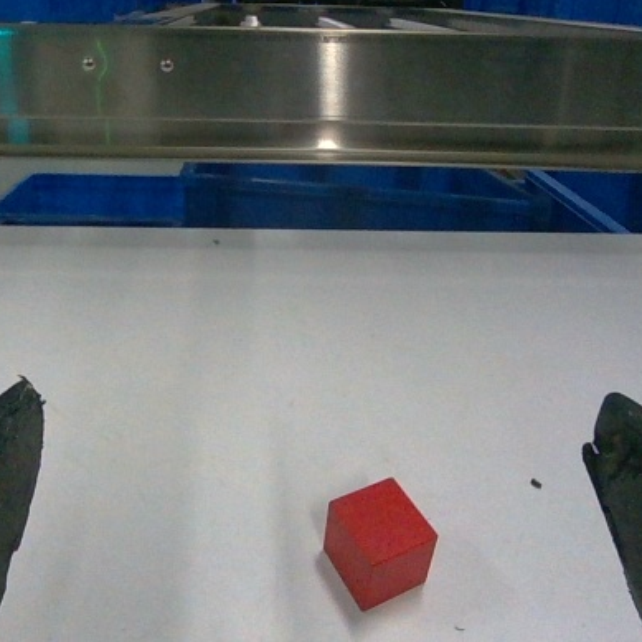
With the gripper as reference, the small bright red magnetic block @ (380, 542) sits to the right.
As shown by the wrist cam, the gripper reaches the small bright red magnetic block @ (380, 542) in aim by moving down.
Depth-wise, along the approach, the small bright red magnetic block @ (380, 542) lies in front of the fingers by 11 centimeters.
